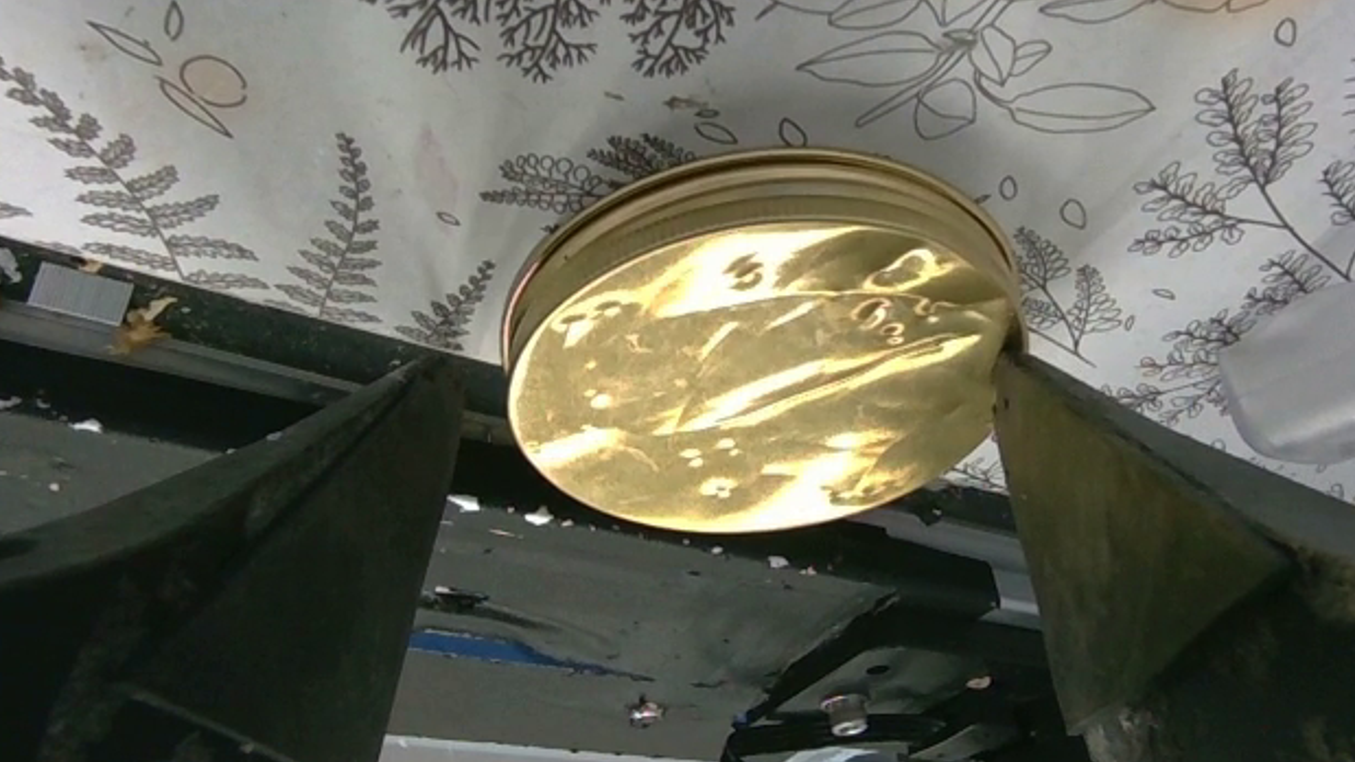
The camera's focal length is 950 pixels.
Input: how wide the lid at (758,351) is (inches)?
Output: Approx. 3 in
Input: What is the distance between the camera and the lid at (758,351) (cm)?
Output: Approx. 14 cm
